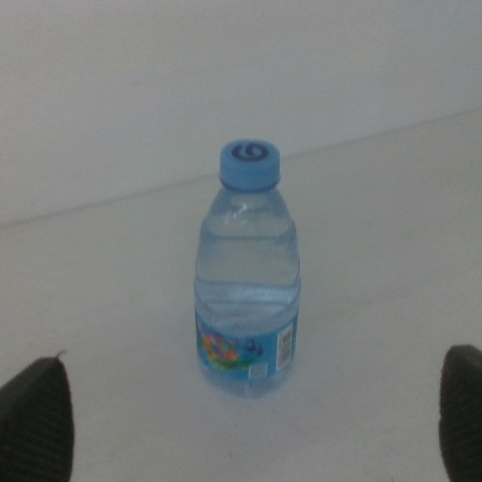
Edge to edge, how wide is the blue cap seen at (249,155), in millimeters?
29 millimeters
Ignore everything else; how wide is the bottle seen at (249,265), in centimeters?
5.8 centimeters
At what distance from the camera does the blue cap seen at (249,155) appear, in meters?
0.304 meters
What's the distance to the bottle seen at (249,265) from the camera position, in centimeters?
32.3 centimeters
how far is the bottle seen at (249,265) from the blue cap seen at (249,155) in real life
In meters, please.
0.059 meters
